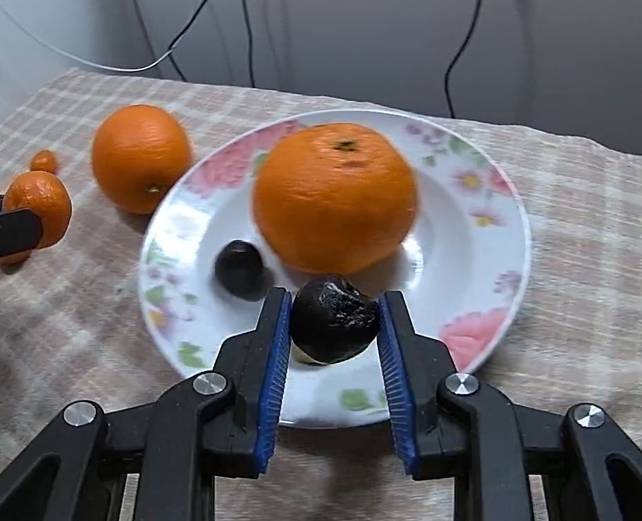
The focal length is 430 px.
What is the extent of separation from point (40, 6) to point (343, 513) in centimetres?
59.3

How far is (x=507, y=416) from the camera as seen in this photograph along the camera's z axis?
0.234 feet

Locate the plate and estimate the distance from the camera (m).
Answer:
(493,200), 0.189 m

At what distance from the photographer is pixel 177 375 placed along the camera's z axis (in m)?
0.189

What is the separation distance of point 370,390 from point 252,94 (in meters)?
0.270

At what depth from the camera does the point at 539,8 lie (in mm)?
304

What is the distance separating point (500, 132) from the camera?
26.2cm

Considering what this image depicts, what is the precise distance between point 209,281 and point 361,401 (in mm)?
97

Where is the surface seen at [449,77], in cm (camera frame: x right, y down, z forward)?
(13.6, -19.0, 40.6)

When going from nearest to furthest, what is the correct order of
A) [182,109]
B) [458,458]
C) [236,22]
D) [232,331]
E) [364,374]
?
[458,458] < [364,374] < [232,331] < [182,109] < [236,22]

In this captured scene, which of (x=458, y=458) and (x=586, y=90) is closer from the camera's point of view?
(x=458, y=458)

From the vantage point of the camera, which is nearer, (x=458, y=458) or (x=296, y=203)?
(x=458, y=458)

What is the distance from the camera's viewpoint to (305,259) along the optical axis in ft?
0.590

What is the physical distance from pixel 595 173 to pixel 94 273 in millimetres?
317

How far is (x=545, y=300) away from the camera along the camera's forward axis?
0.185 meters

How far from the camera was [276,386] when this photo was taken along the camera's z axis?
9.3 cm

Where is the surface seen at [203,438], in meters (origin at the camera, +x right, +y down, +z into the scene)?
(-0.021, 0.033, 0.072)

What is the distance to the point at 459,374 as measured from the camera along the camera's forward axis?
0.085m
